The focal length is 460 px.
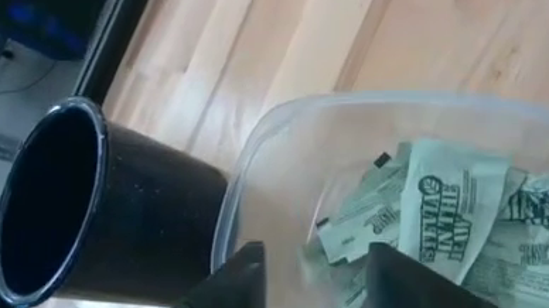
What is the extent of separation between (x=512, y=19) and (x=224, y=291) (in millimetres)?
175

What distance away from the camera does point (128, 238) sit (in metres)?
0.197

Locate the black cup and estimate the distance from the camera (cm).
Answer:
(89, 226), 18.1 cm

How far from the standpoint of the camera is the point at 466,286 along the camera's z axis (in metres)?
0.159

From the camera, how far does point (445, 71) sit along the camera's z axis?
203 millimetres

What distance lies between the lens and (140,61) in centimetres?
37.4

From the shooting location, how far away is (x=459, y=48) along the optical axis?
0.202m

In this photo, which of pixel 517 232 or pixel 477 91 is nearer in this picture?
pixel 517 232

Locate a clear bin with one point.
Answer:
(456, 222)

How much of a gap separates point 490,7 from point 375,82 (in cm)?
5.8

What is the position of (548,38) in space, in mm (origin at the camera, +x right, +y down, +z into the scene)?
(106, -45, 179)

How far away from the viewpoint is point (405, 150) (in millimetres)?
198

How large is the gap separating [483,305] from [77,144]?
221mm

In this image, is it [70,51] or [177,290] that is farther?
[70,51]

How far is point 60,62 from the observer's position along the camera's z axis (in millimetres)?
2686

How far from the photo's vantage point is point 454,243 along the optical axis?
0.160 meters

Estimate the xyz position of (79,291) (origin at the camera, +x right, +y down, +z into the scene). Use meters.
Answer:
(-0.085, 0.060, 0.196)

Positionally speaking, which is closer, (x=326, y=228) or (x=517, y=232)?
(x=517, y=232)

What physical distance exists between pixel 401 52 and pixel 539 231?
0.340 ft
